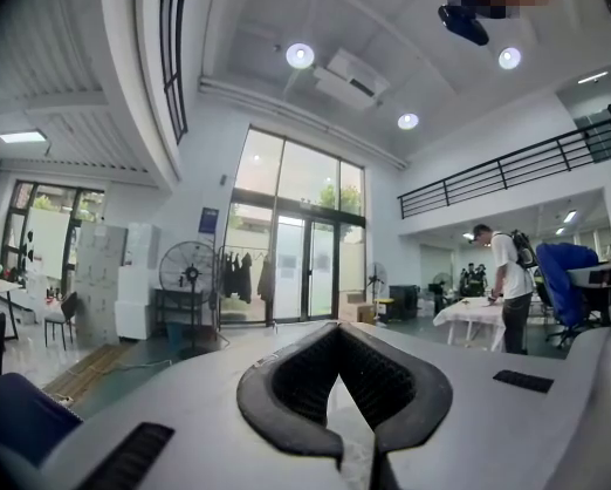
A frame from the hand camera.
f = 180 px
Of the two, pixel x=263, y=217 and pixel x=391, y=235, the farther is pixel x=391, y=235.
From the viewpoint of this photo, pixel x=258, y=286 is 3.35 metres away.
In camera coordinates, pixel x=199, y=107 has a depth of 2.98 metres.
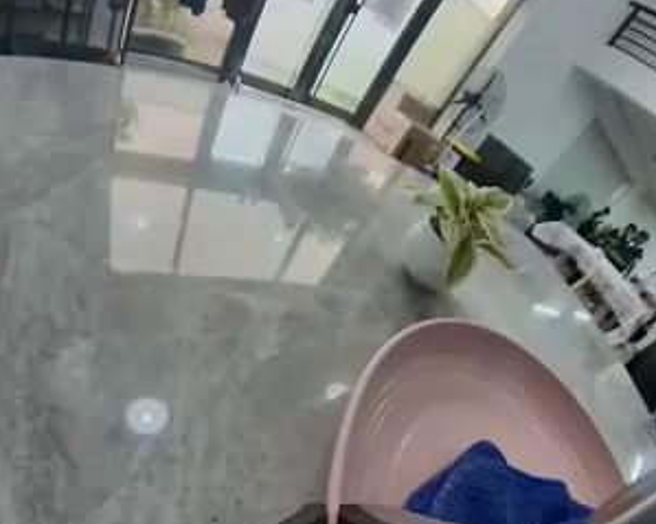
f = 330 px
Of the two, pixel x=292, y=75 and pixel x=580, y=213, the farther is pixel x=580, y=213.
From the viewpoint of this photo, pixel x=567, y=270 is 1.49 metres away.
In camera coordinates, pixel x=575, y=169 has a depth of 5.17 metres.
